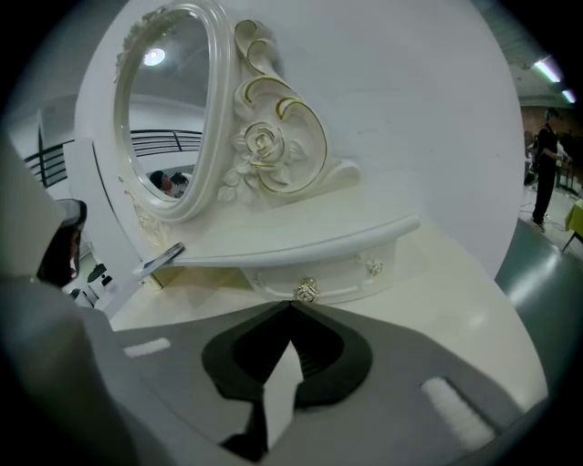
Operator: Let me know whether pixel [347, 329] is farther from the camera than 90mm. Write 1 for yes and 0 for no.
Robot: 0
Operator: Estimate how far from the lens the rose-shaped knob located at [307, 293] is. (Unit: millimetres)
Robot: It's about 132mm away.
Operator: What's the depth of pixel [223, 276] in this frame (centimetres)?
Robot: Pixel [223, 276] sits about 26.2cm away.
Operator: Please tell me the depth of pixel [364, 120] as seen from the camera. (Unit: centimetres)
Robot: Approximately 14.3cm.
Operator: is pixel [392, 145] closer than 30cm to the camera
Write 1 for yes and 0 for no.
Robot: 1
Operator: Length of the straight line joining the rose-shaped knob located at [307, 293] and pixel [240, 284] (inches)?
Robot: Best guess: 5.7in.
